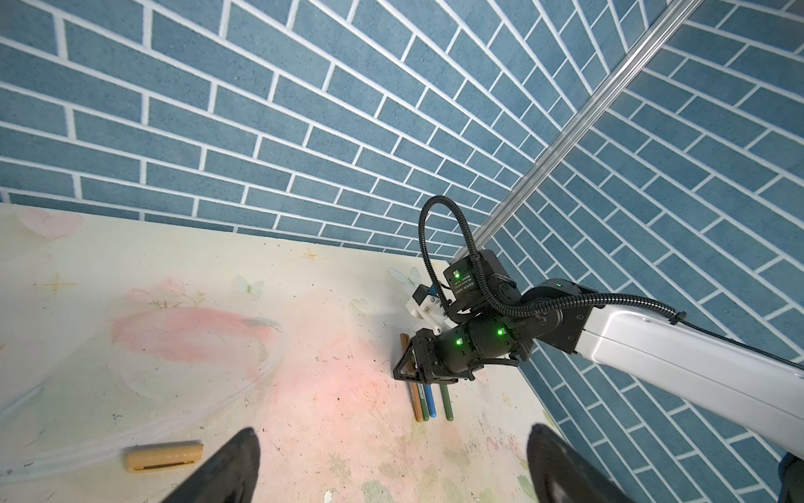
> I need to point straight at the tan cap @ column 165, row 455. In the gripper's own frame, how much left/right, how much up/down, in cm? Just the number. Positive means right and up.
(-20.8, -16.8)
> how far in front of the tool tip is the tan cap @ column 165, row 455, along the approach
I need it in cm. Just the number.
10.4
